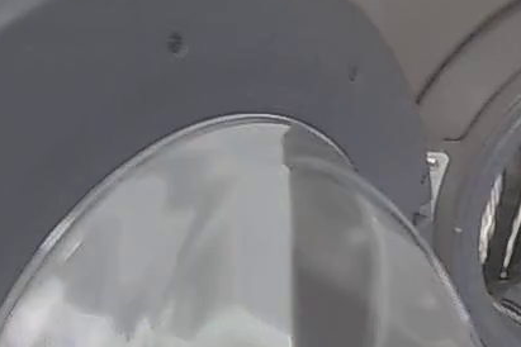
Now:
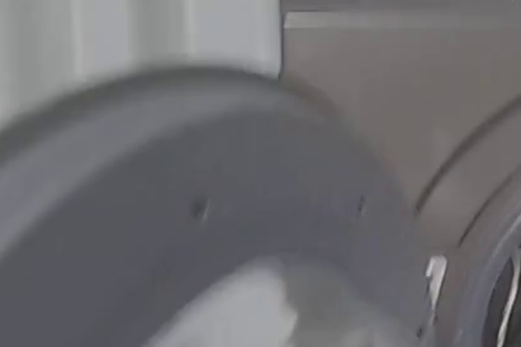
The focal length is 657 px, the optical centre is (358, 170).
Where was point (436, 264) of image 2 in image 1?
[438, 155]
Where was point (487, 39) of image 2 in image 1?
out of view
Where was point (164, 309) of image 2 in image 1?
[136, 140]
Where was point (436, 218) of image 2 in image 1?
[440, 108]
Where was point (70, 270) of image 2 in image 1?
[39, 84]
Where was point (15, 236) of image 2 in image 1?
out of view
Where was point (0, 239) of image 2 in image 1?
out of view
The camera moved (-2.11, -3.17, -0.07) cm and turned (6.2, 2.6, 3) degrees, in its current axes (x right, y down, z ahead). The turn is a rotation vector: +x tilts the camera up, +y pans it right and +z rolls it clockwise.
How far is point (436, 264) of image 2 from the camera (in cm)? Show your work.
Match in image 1: (438, 155)
Lens distortion: small
With the camera's turn undone = (438, 155) rotated by (-6.2, -2.6, -3) degrees = (409, 223)
Shift in y = 223 − 264 = -41 px
Pixels from centre = 223 − 170 = 53 px
Depth = (focal length × move down − pixels from centre × move ahead) / shift = (657 × (-3.17) − 53 × (-0.07)) / (-41) = (-2082.69 − (-3.71)) / (-41) = -2078.98 / (-41) = 50.7 cm
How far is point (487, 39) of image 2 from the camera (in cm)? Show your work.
Match in image 1: out of view, so can't triangulate
Estimated depth ≈ 46.8 cm
